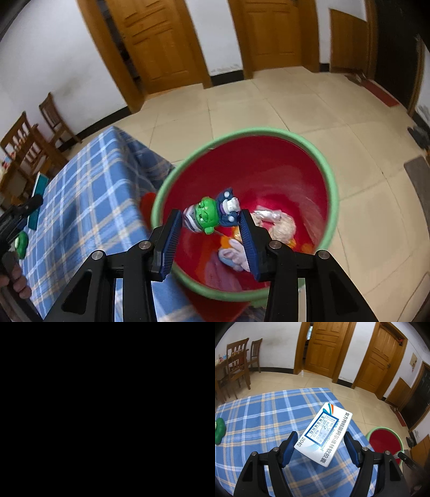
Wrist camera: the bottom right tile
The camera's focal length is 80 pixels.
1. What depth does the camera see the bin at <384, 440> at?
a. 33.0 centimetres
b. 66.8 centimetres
a
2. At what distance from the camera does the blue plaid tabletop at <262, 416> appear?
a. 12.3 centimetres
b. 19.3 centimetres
b
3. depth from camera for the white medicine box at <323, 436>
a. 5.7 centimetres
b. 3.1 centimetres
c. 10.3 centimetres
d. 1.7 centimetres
c
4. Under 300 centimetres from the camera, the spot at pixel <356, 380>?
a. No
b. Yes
b
